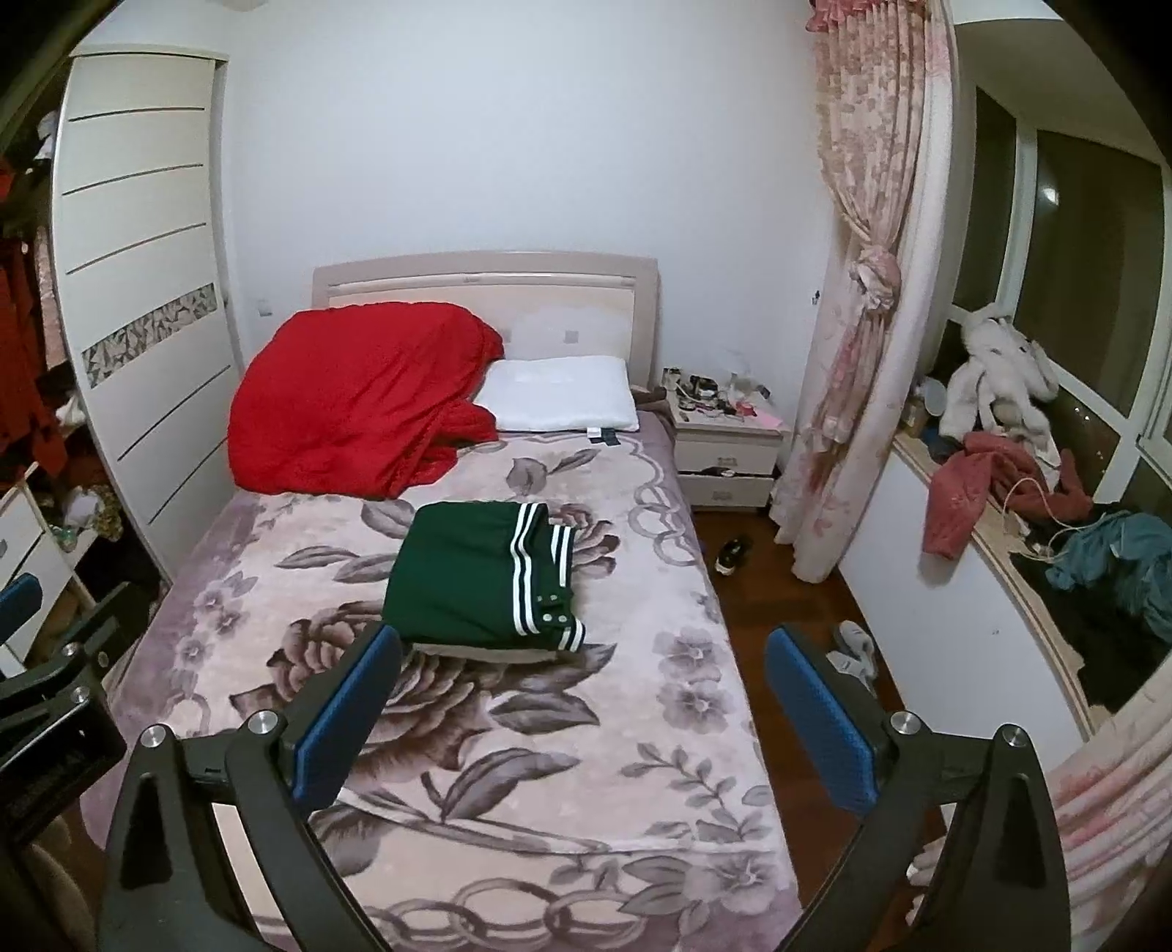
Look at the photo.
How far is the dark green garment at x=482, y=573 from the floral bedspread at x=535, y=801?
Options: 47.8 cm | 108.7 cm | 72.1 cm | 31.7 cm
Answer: 47.8 cm
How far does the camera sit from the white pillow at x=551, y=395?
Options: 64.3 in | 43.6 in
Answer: 64.3 in
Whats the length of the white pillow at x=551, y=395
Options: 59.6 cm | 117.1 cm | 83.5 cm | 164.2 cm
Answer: 59.6 cm
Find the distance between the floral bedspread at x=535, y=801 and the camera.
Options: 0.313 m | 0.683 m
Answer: 0.683 m
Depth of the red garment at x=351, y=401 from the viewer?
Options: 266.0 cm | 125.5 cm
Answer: 125.5 cm
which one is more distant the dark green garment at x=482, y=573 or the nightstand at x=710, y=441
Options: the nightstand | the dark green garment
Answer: the nightstand
